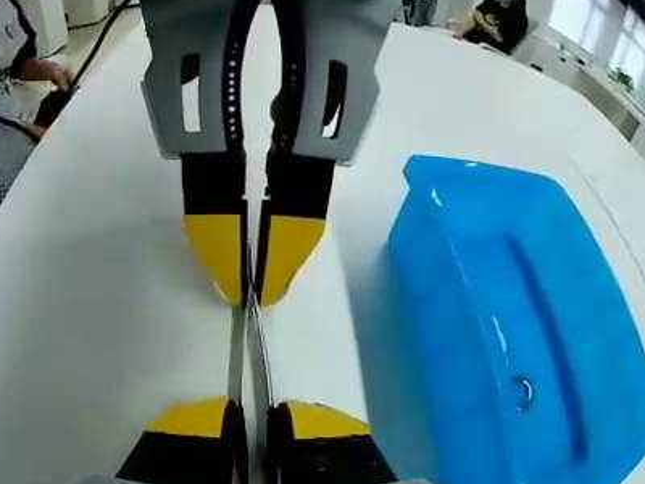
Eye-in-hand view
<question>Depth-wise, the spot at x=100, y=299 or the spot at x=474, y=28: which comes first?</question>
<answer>The spot at x=100, y=299</answer>
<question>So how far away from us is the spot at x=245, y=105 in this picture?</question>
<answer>25.9 centimetres</answer>
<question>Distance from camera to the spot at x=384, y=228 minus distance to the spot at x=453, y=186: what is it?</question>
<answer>3.0 centimetres</answer>
